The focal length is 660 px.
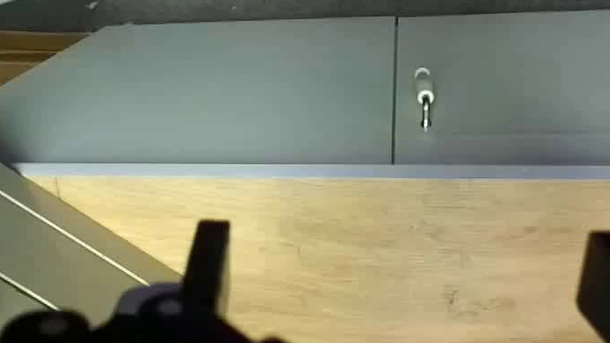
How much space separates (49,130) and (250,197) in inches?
14.88

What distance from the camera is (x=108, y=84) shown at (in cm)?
124.7

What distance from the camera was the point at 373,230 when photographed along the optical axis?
89.4cm

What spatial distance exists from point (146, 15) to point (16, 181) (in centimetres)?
108.8

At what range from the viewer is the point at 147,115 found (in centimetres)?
109.5

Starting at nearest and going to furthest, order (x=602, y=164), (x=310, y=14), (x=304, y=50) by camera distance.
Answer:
(x=602, y=164), (x=304, y=50), (x=310, y=14)

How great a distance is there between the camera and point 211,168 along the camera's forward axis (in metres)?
0.902

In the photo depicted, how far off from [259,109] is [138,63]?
1.294 ft

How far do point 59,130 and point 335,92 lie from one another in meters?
0.467

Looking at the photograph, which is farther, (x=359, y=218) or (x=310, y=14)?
(x=310, y=14)

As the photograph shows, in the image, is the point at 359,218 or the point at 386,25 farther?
the point at 386,25

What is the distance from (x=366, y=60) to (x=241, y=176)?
0.523m

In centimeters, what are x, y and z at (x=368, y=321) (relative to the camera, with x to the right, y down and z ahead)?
(9.0, 21.8, 95.7)

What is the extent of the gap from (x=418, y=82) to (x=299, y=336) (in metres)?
0.495

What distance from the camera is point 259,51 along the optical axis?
1.408 m

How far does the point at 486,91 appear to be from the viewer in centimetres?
112.7

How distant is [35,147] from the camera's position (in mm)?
980

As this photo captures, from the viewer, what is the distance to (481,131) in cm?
98.1

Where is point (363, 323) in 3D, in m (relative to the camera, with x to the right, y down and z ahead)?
(0.084, 0.222, 0.960)

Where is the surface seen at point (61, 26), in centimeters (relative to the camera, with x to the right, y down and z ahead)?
(-70.6, -42.0, 189.4)

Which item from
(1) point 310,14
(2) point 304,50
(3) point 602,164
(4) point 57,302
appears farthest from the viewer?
(1) point 310,14

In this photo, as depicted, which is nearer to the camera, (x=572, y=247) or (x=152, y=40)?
(x=572, y=247)

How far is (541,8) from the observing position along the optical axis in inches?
67.74
